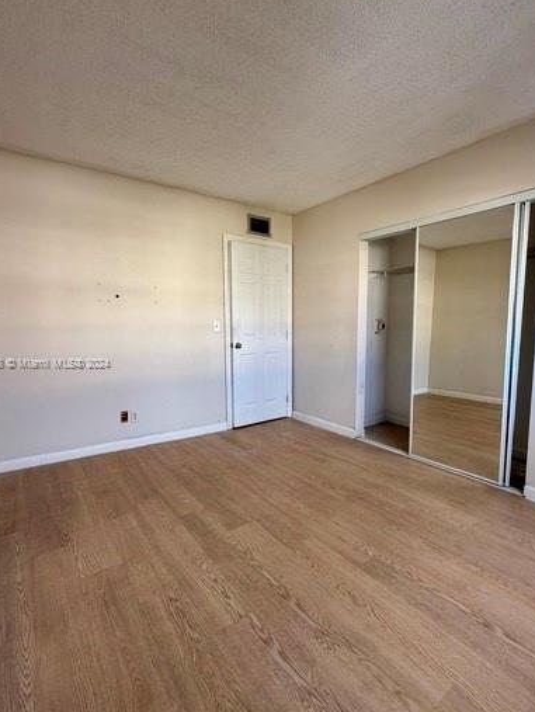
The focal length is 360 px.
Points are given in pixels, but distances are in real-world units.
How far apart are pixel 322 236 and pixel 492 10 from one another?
2.62 metres

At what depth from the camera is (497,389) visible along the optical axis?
2.82 m

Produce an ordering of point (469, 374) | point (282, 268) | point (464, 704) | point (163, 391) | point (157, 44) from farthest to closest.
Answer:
point (282, 268), point (163, 391), point (469, 374), point (157, 44), point (464, 704)

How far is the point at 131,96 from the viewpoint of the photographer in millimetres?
2243

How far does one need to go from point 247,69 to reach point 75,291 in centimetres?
230

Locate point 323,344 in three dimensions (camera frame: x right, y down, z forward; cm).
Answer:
(67, -12, 421)

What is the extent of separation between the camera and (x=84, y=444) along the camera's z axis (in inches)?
135

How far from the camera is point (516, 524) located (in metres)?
2.17

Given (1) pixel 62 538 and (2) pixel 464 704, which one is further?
(1) pixel 62 538

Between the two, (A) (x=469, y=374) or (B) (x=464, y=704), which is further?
(A) (x=469, y=374)

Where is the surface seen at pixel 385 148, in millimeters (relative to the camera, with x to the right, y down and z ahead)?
(927, -1611, 2804)

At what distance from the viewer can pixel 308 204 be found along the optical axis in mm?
4162

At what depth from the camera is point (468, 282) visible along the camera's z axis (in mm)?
3136

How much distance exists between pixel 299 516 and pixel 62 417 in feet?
7.59

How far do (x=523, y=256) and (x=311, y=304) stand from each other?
228cm

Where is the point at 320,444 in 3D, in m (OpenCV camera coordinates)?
(0.57, 0.92, 3.71)

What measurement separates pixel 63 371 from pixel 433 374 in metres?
3.41

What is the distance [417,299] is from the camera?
3.27m

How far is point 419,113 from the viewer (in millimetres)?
2319

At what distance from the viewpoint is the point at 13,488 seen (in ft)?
9.27

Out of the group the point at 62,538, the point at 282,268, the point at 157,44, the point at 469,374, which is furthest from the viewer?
the point at 282,268

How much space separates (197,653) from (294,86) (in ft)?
9.21

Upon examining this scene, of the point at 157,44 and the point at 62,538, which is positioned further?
the point at 62,538
